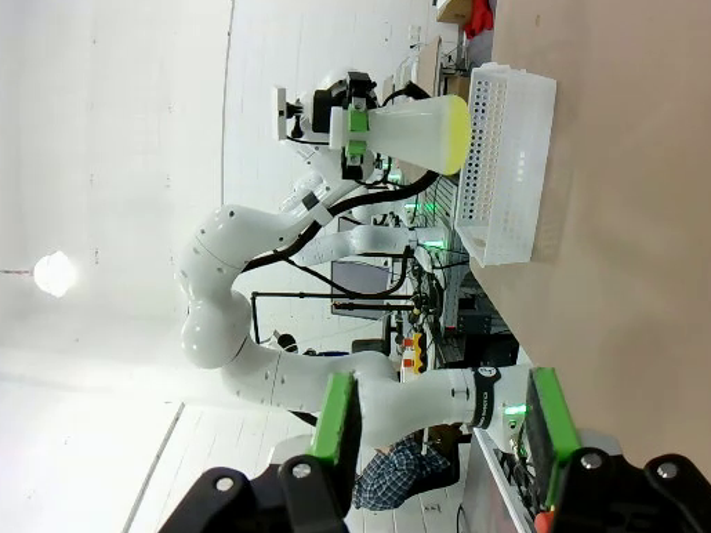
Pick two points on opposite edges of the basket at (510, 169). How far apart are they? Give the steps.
Real size: about 27.6 cm
Edge pixels: (490, 263), (517, 69)
Size in pixels = sqrt((517 - 490)^2 + (263 - 69)^2) = 196 px
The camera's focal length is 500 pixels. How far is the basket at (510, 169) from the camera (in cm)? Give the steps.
Depth = focal length * real size / size in pixels = 500 * 27.6 / 196 = 70.4 cm
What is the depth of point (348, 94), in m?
0.62
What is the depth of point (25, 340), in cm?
386.2
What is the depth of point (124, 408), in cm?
335.2
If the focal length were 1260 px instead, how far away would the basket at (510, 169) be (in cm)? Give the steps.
Depth = focal length * real size / size in pixels = 1260 * 27.6 / 196 = 177.4 cm
